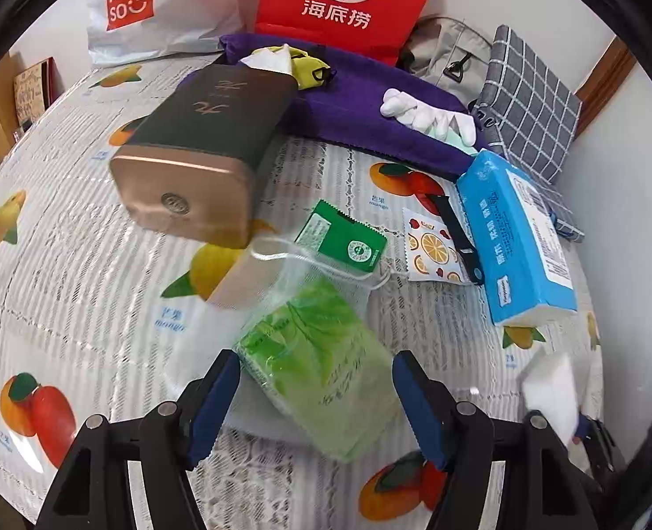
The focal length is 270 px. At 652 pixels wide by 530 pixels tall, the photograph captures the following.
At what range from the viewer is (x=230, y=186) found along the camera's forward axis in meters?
0.112

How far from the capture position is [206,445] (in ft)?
0.208

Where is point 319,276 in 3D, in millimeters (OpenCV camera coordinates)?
(-4, 7, 152)

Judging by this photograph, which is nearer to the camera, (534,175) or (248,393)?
(248,393)

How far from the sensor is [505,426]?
63mm

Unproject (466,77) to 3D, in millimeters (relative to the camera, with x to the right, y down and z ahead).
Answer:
(229, -308, 316)

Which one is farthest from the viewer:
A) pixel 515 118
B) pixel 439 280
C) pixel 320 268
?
pixel 515 118

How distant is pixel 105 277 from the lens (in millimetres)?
122

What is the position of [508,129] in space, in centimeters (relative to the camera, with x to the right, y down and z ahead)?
(28.9, -21.9, 31.7)

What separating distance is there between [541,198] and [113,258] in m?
0.372

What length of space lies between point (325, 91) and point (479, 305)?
278 mm

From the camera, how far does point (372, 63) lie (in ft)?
1.017

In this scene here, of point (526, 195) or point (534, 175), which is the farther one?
point (534, 175)

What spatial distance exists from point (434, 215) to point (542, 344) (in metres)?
0.176

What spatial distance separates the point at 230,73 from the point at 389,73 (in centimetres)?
27.9

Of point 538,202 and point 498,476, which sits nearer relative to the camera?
point 498,476

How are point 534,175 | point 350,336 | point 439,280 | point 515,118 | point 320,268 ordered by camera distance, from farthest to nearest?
1. point 534,175
2. point 515,118
3. point 439,280
4. point 320,268
5. point 350,336

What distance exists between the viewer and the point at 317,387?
99mm

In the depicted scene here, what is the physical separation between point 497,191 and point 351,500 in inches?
9.88

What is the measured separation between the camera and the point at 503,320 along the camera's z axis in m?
0.178

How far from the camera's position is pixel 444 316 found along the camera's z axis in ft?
0.584

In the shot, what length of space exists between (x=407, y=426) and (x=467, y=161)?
0.796 feet

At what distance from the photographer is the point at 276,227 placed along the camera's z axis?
0.565 ft
